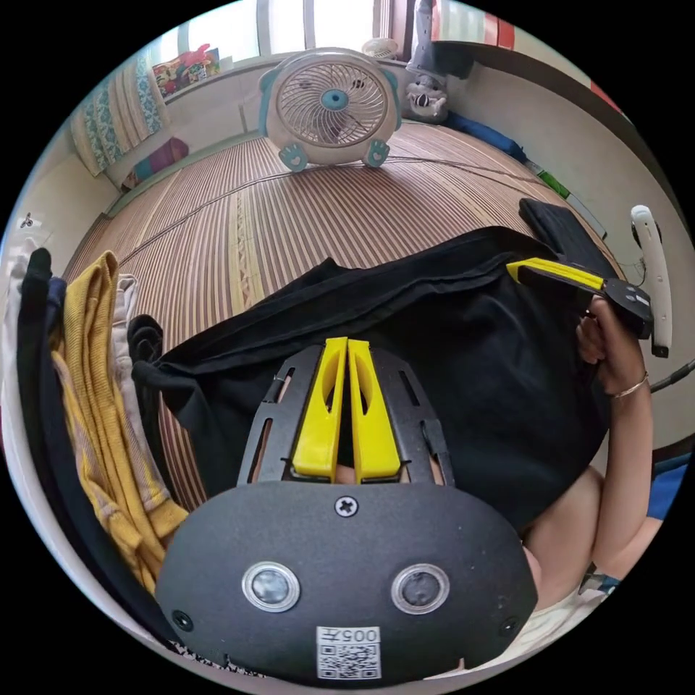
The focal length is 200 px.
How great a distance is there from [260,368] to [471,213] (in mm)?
441

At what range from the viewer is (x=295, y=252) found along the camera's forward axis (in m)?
0.243

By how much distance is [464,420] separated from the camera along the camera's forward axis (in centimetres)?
17.5

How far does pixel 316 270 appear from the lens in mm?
216

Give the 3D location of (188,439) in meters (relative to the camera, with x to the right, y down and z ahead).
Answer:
(-0.172, 0.092, 0.164)

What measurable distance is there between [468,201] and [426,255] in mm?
260

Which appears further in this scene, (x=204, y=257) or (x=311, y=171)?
(x=311, y=171)

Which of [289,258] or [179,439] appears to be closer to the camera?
[179,439]

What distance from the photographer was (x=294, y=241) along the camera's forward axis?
9.88 inches

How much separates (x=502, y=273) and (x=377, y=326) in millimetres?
218

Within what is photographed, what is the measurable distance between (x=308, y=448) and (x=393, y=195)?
41.1cm

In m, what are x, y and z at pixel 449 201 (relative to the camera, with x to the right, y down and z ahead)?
(0.196, -0.298, 0.306)

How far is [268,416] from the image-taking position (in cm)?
7.7

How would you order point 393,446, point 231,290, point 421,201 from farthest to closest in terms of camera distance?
point 421,201
point 231,290
point 393,446

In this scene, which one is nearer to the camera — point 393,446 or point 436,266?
point 393,446

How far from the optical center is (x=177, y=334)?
7.86 inches

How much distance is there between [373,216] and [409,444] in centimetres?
32.3

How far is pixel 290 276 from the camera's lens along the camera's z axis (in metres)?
0.228

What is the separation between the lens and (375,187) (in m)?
0.315

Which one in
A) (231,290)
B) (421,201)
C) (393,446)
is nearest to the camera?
(393,446)

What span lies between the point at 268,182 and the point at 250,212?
12.7 centimetres

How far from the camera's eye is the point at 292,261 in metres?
0.237

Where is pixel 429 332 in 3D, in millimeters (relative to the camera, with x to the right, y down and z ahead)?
(82, -21, 201)
